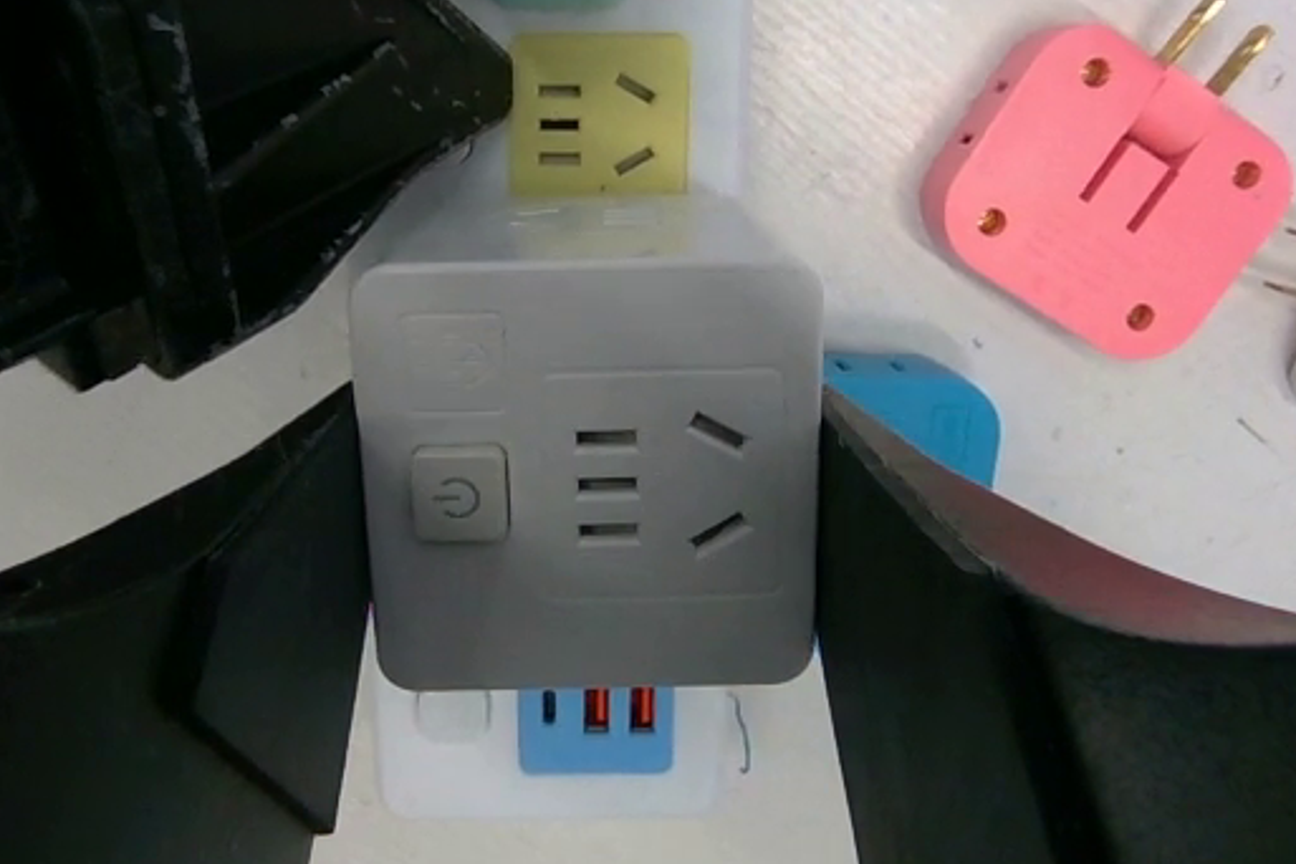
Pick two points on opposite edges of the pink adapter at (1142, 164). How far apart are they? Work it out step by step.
Real size ≈ 6.7 cm
Edge pixels: (1003, 62), (1257, 249)
Size in pixels = sqrt((1257 - 1003)^2 + (249 - 62)^2) = 315 px
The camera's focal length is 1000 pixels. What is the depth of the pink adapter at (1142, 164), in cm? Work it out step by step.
Depth = focal length * real size / size in pixels = 1000 * 6.7 / 315 = 21.3 cm
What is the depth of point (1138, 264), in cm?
20.8
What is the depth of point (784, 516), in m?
0.127
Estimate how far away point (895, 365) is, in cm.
21.2
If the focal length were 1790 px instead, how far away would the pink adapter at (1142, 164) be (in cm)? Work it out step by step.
Depth = focal length * real size / size in pixels = 1790 * 6.7 / 315 = 38.1 cm
